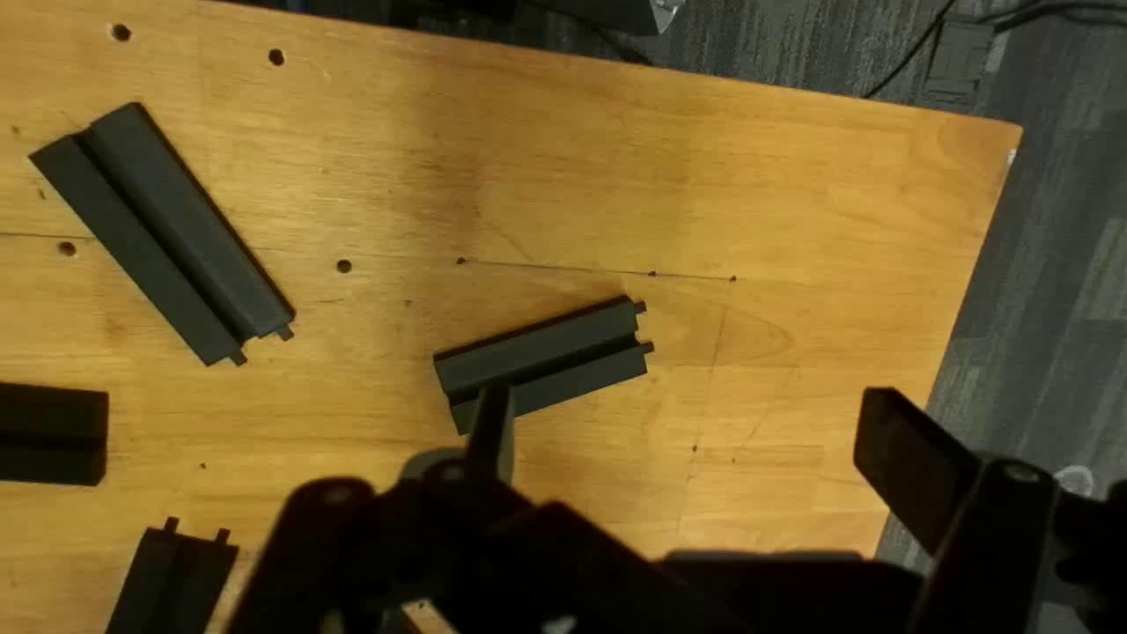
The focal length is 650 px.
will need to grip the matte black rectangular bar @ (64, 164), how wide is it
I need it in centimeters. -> I'd estimate 2.7 centimeters.
